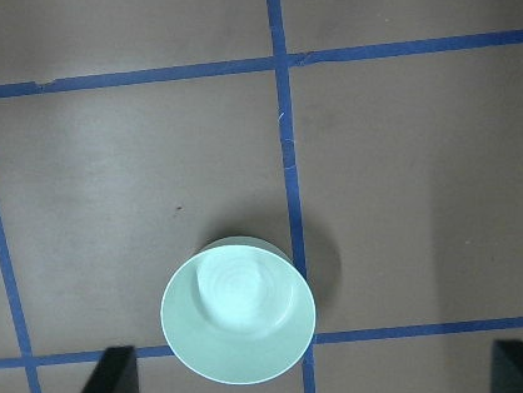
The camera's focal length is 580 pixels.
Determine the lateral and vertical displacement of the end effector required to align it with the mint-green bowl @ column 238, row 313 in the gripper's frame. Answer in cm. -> left 3.8cm and down 11.9cm
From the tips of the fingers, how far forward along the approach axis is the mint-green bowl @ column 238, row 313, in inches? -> 12.6in
